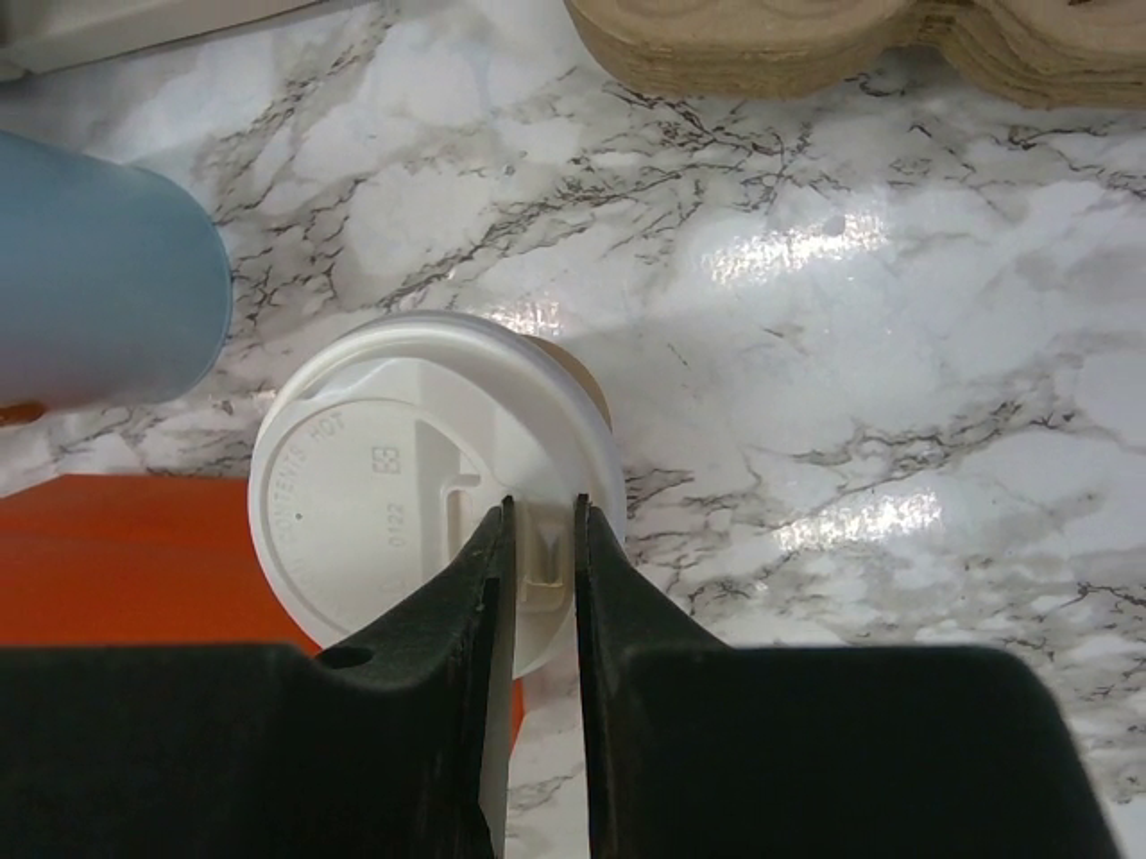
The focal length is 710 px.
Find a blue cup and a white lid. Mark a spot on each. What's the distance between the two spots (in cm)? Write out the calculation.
Blue cup: pixel (113, 260), depth: about 24.9 cm
White lid: pixel (432, 416), depth: about 14.3 cm
Difference in the image plane: about 14.9 cm
Depth difference = 24.9 - 14.3 = 10.6 cm
Distance = sqrt(difference in the image plane^2 + depth difference^2) = sqrt(14.9^2 + 10.6^2) = 18.3 cm
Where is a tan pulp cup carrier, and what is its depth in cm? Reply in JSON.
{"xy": [1035, 52], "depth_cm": 17.8}
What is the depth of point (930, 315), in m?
0.260
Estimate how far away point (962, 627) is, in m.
0.274
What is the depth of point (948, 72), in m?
0.247
